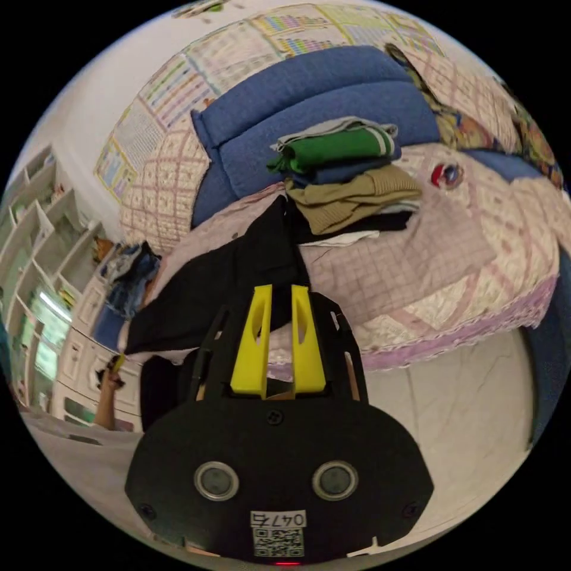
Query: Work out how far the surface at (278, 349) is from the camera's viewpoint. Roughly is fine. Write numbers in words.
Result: thirty-three centimetres
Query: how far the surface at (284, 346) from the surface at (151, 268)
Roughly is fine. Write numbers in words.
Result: one hundred sixteen centimetres
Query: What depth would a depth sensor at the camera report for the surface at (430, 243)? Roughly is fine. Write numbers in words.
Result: twenty-three centimetres
